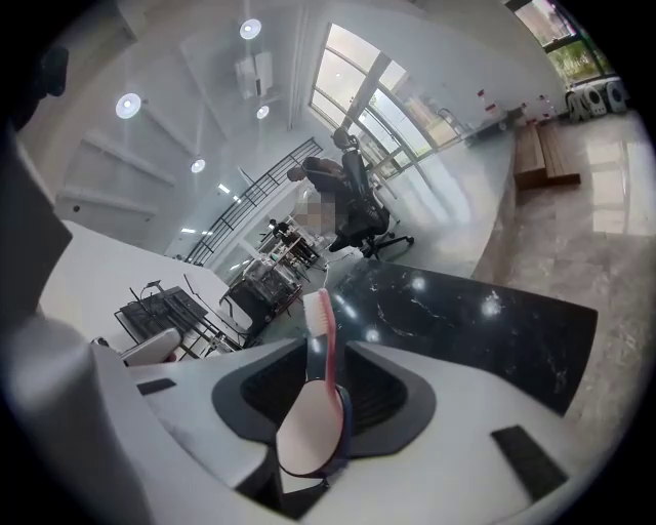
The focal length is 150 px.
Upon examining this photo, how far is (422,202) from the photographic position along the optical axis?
1676 millimetres

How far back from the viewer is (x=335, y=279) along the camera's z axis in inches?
77.05

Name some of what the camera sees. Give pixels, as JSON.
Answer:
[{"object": "red-and-blue toothbrush", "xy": [331, 347]}]

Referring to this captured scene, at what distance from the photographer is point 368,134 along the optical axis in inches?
141.19

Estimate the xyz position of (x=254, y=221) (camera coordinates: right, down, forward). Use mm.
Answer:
(-2478, -1310, 4835)

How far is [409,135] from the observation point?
284.8 centimetres

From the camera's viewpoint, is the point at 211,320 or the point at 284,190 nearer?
the point at 211,320

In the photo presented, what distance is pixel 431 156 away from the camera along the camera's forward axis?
2869mm

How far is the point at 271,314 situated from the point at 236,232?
11.467 feet

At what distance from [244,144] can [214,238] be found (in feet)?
11.198

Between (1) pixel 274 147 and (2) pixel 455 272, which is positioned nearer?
(2) pixel 455 272

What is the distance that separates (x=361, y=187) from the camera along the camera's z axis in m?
1.061

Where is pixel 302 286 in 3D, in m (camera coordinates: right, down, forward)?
(-0.456, 0.459, 2.714)

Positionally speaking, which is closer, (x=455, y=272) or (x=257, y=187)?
(x=455, y=272)

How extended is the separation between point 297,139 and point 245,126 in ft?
6.206

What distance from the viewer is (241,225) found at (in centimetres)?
470.1

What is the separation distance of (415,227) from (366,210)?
655mm

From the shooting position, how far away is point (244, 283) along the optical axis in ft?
8.134
